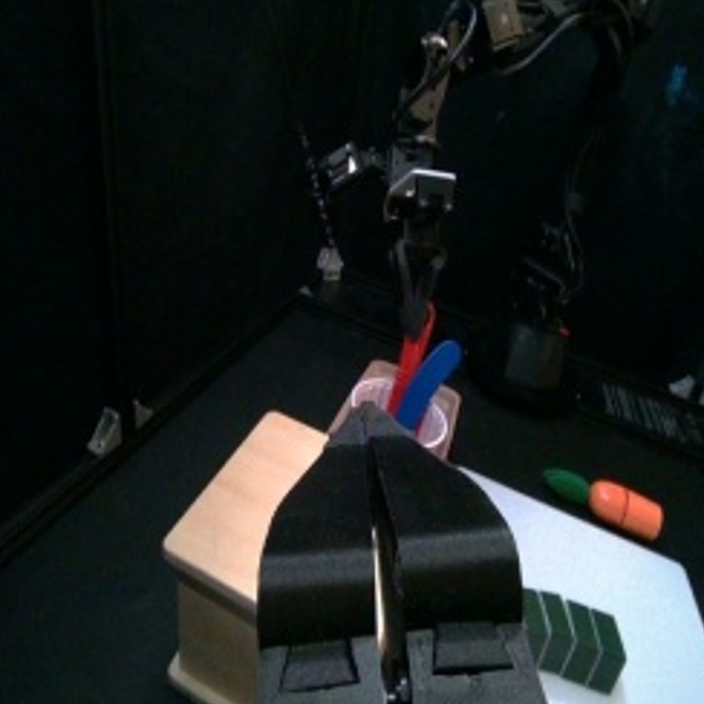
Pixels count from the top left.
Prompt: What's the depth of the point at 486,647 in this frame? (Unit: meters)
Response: 0.068m.

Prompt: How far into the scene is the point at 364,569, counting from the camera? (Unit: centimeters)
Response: 6.9cm or so.

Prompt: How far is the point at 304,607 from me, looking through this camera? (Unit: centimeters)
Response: About 6.7cm.

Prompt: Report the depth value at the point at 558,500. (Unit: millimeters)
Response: Somewhere near 615mm.

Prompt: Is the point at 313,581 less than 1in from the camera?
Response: No.

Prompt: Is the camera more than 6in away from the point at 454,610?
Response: No.

